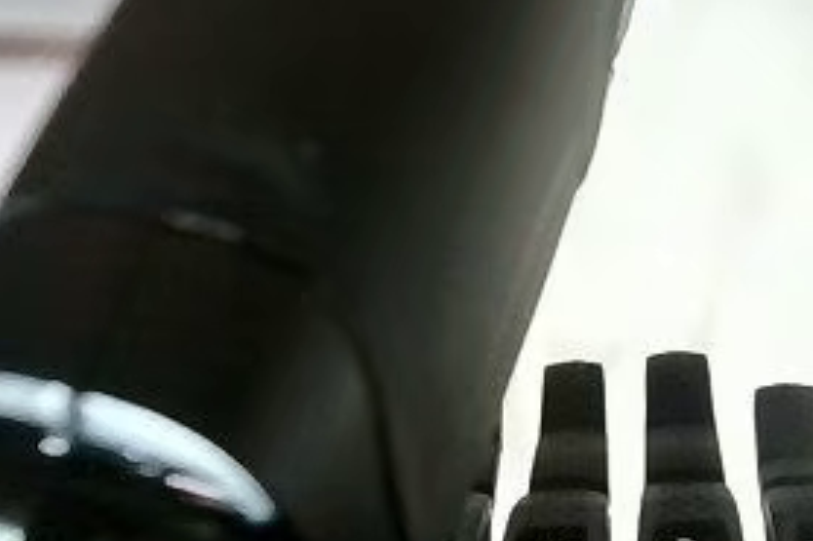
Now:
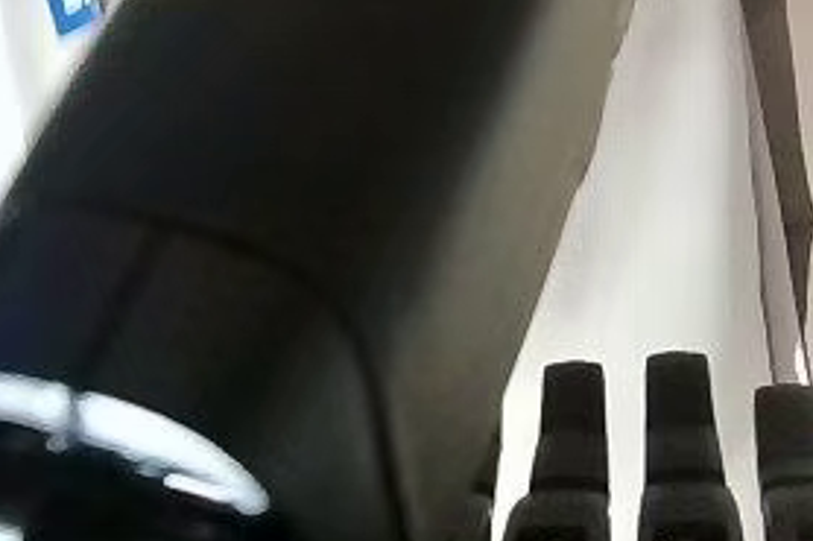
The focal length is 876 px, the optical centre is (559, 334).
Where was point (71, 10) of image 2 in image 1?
hidden
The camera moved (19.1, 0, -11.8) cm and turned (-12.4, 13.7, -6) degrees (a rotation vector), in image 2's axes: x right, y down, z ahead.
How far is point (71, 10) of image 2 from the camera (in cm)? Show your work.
Match in image 1: hidden, so can't triangulate
Estimated depth ≈ 59.6 cm
